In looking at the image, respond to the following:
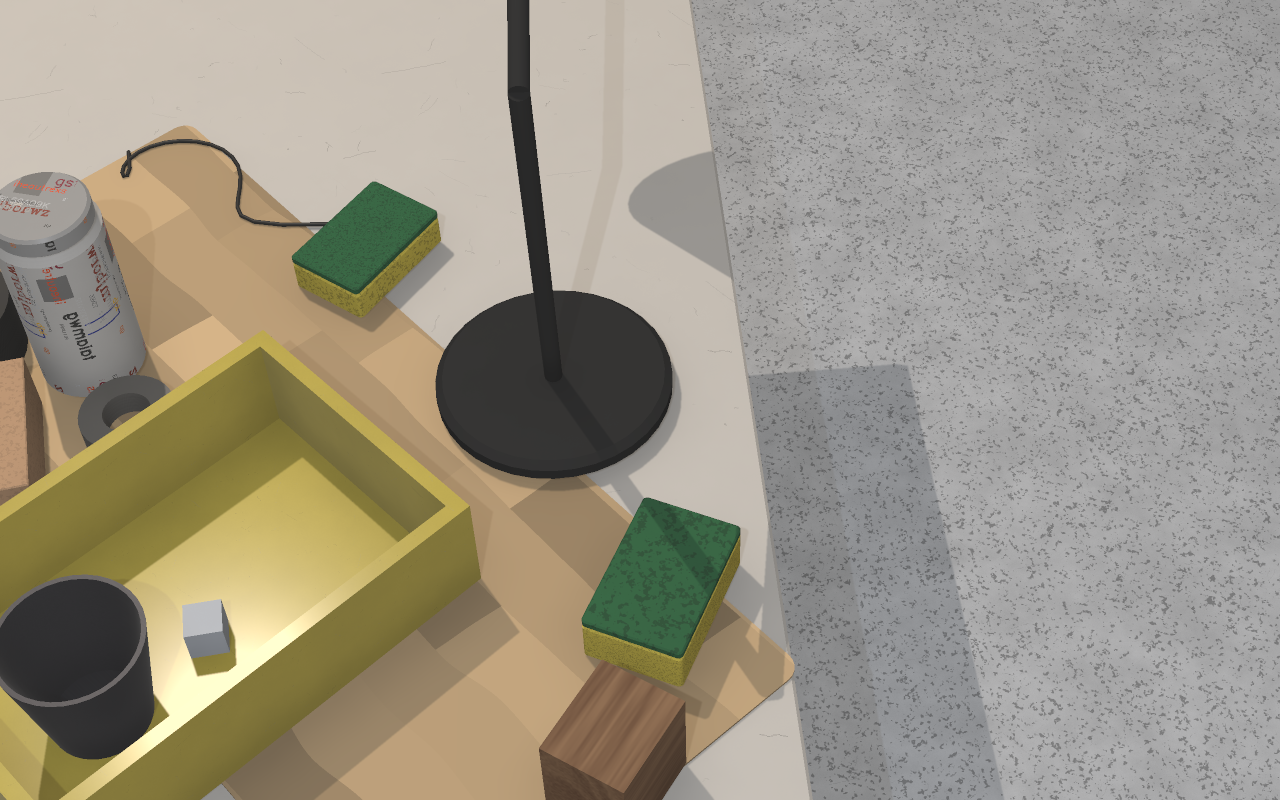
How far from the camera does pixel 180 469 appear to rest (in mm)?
1234

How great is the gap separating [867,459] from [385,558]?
1.069m

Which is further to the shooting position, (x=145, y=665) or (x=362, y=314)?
(x=362, y=314)

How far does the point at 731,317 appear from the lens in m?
1.332

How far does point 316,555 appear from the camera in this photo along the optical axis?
120.7cm

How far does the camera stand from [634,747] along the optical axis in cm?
104.0

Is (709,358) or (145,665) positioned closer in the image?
(145,665)

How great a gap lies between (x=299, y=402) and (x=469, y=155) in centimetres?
29.6

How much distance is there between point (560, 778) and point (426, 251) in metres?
0.458

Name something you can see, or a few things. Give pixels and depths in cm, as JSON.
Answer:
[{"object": "sponge", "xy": [366, 248], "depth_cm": 133.9}, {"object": "block", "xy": [205, 628], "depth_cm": 114.6}]

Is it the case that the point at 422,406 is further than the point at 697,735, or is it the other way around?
the point at 422,406

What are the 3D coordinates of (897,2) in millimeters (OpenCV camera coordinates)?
(347, -536, 2606)

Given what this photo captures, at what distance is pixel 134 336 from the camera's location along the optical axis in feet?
4.231

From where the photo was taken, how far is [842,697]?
6.293 ft

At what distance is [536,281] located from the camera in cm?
116.6

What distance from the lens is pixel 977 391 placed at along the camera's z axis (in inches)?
85.28

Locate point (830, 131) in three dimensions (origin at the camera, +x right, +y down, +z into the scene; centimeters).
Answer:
(24.1, -34.0, 244.6)

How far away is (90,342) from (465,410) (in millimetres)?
247
